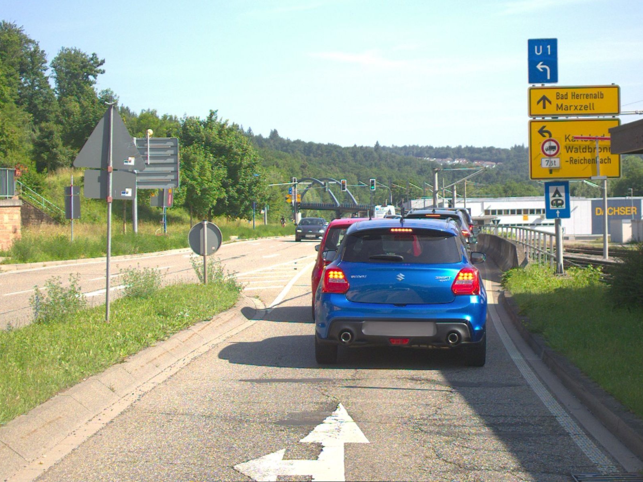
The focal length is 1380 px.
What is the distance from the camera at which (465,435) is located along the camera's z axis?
371 inches

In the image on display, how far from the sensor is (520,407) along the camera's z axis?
35.5 feet

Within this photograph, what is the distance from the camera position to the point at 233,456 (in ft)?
27.9

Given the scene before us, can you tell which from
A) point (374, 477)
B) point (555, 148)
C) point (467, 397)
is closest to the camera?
point (374, 477)

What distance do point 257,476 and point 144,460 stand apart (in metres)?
0.76

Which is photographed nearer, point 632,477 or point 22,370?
point 632,477

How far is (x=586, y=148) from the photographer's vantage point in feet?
88.9

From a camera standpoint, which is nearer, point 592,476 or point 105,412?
point 592,476

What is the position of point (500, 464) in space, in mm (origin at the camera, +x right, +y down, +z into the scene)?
(1094, 1356, 8400)

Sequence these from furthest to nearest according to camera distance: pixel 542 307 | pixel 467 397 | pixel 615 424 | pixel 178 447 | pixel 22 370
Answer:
1. pixel 542 307
2. pixel 467 397
3. pixel 22 370
4. pixel 615 424
5. pixel 178 447

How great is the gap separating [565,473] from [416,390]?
3.42m

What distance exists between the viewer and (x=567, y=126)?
1068 inches

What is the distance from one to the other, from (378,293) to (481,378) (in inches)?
54.2

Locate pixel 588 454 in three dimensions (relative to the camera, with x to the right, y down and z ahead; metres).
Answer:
(1.69, 1.34, 8.73)

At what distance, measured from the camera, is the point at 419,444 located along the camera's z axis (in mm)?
8982

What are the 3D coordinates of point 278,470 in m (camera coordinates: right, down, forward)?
(-0.25, 1.34, 8.11)

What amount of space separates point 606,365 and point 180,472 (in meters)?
5.16

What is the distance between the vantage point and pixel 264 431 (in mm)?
9468

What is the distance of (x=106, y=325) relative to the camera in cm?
1479

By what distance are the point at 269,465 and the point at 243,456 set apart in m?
0.26

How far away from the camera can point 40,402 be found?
9.63 meters

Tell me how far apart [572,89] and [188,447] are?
19.7 m

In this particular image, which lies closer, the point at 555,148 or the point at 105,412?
the point at 105,412
